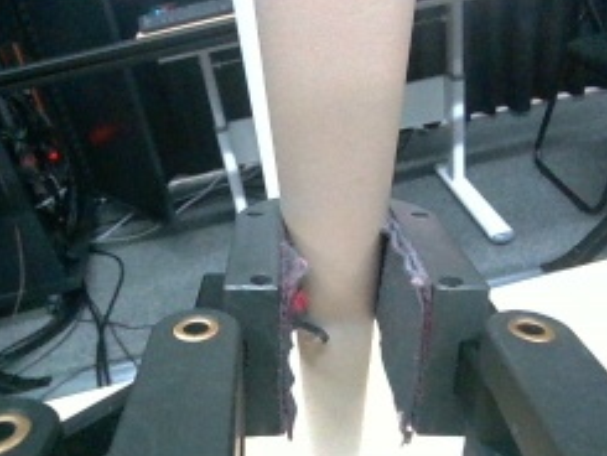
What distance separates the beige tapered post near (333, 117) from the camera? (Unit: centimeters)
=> Depth: 7.9 centimeters.
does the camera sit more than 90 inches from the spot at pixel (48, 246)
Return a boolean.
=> false
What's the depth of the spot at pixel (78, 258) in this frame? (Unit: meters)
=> Estimated at 1.647 meters.
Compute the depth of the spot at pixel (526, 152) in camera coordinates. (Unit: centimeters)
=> Approximately 209.3 centimeters.
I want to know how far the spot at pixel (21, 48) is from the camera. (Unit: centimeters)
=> Maybe 173.7 centimeters.
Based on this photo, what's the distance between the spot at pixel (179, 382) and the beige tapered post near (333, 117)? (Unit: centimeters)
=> My estimate is 4.2 centimeters.
